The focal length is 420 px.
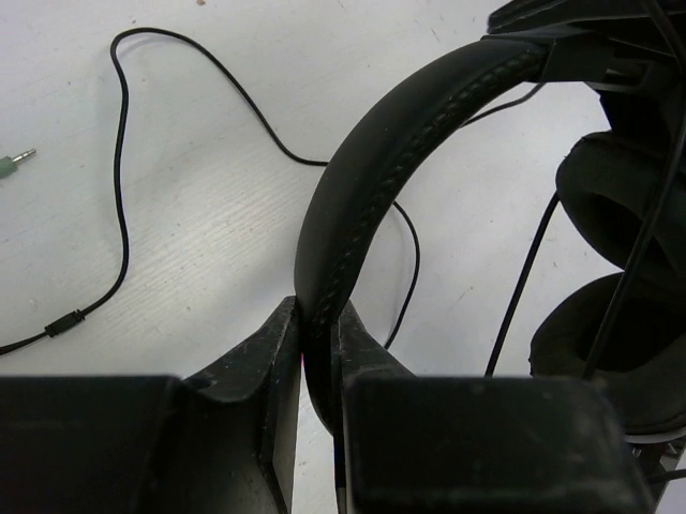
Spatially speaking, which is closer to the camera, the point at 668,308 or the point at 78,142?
the point at 668,308

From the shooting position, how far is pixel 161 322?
0.910 feet

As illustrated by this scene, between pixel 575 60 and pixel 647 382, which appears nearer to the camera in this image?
pixel 575 60

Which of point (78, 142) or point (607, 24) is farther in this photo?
point (78, 142)

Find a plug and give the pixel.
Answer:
(14, 163)

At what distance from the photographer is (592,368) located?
17.1 centimetres

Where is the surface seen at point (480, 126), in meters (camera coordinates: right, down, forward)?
(0.148, -0.136, 0.425)

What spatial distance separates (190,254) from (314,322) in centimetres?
19.9

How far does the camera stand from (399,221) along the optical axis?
0.366 m

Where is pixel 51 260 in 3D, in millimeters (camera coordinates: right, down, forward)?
(-176, 0, 259)

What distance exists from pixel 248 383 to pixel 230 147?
0.271 metres

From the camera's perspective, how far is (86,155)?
276 mm

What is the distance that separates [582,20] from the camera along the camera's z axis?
12.0 cm

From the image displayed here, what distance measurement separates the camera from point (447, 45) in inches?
16.77

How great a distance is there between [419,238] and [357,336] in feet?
0.906

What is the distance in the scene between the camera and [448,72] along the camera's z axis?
113mm

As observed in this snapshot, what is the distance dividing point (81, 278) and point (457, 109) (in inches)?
9.89

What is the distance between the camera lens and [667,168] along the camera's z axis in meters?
0.132

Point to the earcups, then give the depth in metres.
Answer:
[622, 214], 0.161 metres

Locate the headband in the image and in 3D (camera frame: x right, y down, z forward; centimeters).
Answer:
(398, 138), at (1.6, -3.2, 10.9)
